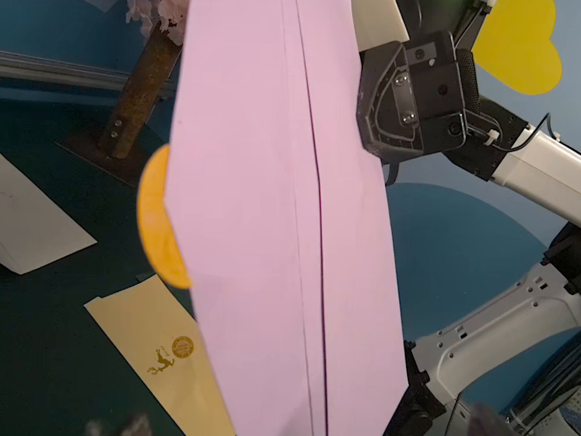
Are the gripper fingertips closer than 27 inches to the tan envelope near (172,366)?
Yes
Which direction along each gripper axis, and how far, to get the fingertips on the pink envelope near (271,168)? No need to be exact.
Left by 0 inches, then up by 2 inches, then forward by 1 inch
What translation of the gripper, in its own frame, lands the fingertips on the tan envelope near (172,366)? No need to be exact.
Left by 6 inches, then down by 12 inches, then forward by 10 inches
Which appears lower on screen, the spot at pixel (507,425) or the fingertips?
The spot at pixel (507,425)
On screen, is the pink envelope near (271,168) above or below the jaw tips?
Above
